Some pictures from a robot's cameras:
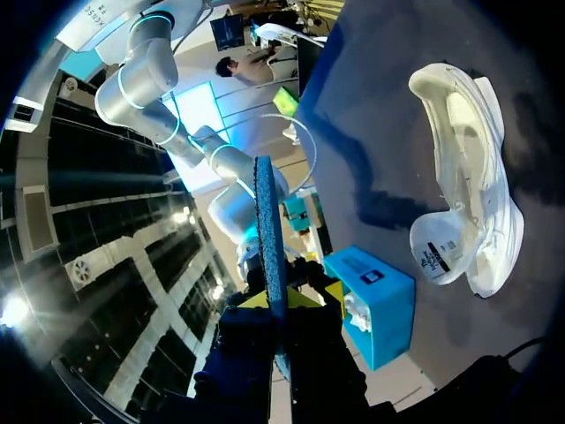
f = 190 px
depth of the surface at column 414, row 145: 25.1 centimetres
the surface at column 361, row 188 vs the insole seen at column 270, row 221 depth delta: 43.4 centimetres
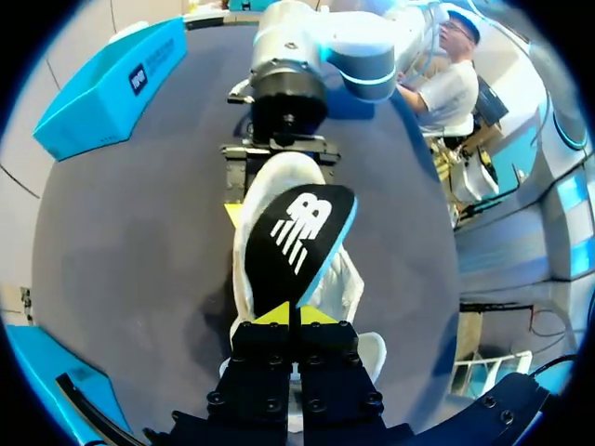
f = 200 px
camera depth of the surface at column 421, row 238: 28.9 centimetres
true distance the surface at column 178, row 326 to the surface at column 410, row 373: 35.9 centimetres
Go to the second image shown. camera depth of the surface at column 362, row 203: 28.1 centimetres
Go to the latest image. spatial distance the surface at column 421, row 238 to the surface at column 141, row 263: 42.8 centimetres
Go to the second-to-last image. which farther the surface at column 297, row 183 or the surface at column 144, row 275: the surface at column 144, row 275
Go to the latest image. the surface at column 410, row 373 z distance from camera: 21.9 centimetres
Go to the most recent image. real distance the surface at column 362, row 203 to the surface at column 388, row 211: 4.9 centimetres
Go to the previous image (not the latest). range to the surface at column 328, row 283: 18.8 centimetres
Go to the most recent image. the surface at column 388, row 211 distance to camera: 28.8 centimetres
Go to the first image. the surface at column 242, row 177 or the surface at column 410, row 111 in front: the surface at column 410, row 111
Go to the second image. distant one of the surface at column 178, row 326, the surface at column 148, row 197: the surface at column 148, row 197
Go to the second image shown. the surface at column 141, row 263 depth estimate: 19.5 centimetres
